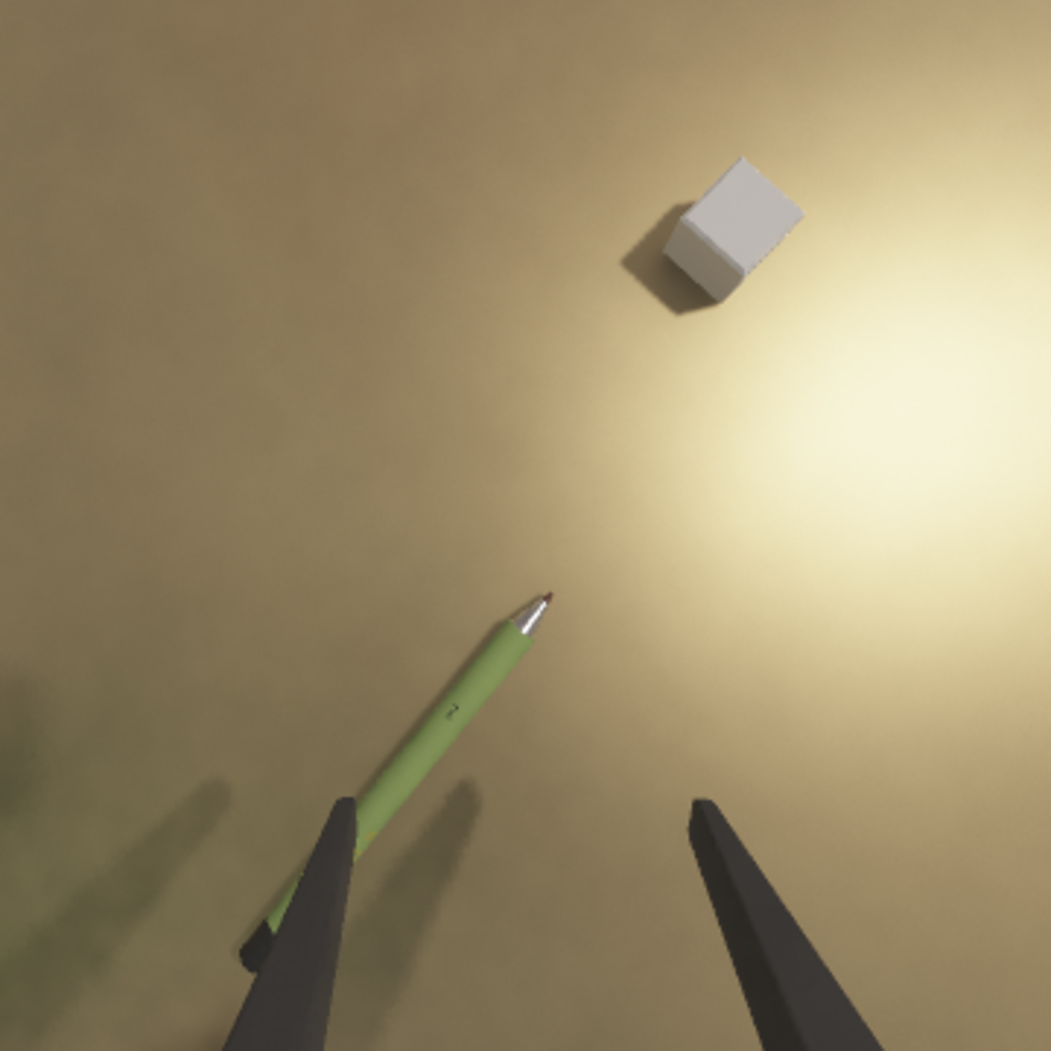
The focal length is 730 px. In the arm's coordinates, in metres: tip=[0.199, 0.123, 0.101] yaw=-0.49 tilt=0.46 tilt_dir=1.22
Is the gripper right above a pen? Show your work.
Pen: at (421, 751)
Going straight down, the gripper lands at: (518, 722)
Gap right in the image ≈ -0.027 m
Gap up in the image ≈ -0.007 m
Image right, in the arm's axes = (cos(yaw), sin(yaw)) = (cos(-0.49), sin(-0.49)) = (0.882, -0.471)
Image up, in the arm's axes = (-sin(yaw), cos(yaw)) = (0.471, 0.882)
Move = gap right × image right + gap up × image up = -0.027 × (0.882, -0.471) + (-0.007) × (0.471, 0.882) = (-0.027, 0.007) m
Target = tip + move = (0.199, 0.123) + (-0.027, 0.007) = (0.172, 0.130) m
Length of the move = √((-0.027)² + 0.007²) = 0.028 m
Lined up (within 0.02 m)? 0.028 ≥ 0.02, so no
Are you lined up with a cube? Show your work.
Cube: at (731, 229)
Going straight down, the gripper lands at: (518, 722)
Gap right in the image ≈ 0.055 m
Gap up in the image ≈ 0.133 m
Image right, in the arm's axes = (cos(yaw), sin(yaw)) = (cos(-0.49), sin(-0.49)) = (0.882, -0.471)
Image up, in the arm's axes = (-sin(yaw), cos(yaw)) = (0.471, 0.882)
Move = gap right × image right + gap up × image up = 0.055 × (0.882, -0.471) + 0.133 × (0.471, 0.882) = (0.111, 0.091) m
Target = tip + move = (0.199, 0.123) + (0.111, 0.091) = (0.310, 0.214) m
Length of the move = √(0.111² + 0.091²) = 0.144 m
Lined up (within 0.02 m)? 0.144 ≥ 0.02, so no
